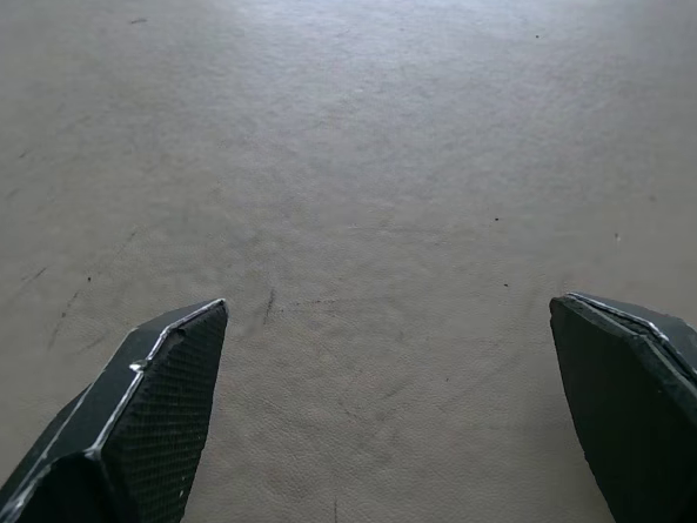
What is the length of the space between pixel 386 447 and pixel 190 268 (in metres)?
0.070

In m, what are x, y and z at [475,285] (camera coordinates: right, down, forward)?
(0.033, 0.006, 0.124)

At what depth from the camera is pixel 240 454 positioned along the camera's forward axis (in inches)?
3.87

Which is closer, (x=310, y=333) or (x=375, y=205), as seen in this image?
(x=310, y=333)

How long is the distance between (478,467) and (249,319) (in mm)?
63

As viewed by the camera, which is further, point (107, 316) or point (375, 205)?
point (375, 205)

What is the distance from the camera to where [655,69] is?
19.4 cm

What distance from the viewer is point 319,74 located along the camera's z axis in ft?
0.642

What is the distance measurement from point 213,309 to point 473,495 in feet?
0.206

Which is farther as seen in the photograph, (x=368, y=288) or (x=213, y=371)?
(x=368, y=288)

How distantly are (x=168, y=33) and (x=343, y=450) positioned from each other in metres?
0.213

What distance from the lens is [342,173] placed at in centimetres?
15.3

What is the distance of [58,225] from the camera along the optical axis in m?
0.140

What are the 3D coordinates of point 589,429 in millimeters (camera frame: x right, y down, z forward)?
(42, 29, 81)

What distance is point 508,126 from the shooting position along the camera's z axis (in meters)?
0.169

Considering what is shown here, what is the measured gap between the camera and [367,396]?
0.346 feet

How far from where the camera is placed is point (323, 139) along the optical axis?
6.49 inches

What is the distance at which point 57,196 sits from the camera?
0.149m

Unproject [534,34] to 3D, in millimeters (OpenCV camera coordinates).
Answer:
(86, -106, 217)

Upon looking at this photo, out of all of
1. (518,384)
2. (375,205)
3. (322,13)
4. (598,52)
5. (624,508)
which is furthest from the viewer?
(322,13)

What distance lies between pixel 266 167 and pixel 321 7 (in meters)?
0.131

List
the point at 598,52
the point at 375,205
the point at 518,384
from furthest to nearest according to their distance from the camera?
1. the point at 598,52
2. the point at 375,205
3. the point at 518,384

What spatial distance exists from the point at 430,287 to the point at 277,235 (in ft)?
0.151
